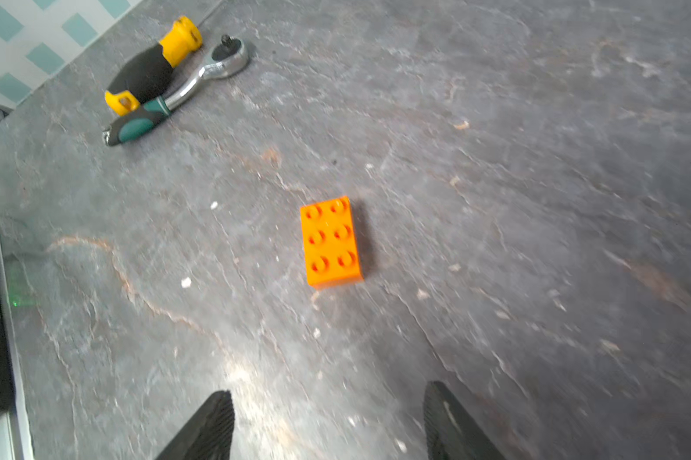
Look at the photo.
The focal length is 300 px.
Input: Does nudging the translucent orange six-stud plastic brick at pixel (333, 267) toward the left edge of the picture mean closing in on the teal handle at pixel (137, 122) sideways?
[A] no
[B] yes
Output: B
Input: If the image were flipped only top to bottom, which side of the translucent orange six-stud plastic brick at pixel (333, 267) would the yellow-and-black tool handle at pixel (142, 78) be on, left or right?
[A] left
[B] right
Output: A
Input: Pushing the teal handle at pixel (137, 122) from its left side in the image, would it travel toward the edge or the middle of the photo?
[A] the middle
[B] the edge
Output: A
